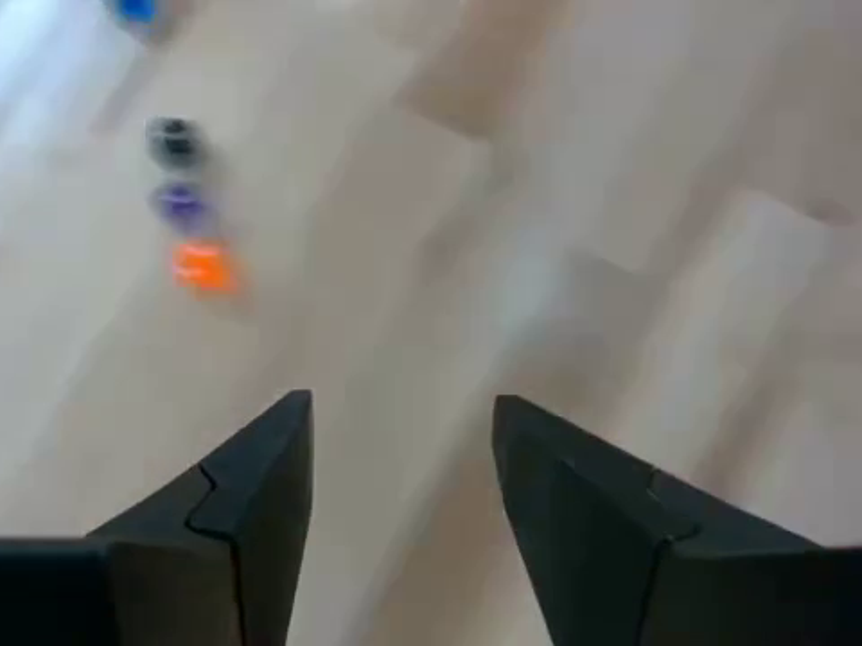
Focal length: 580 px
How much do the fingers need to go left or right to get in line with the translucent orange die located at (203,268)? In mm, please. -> 66 mm left
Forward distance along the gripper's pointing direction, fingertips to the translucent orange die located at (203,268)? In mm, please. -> 120 mm
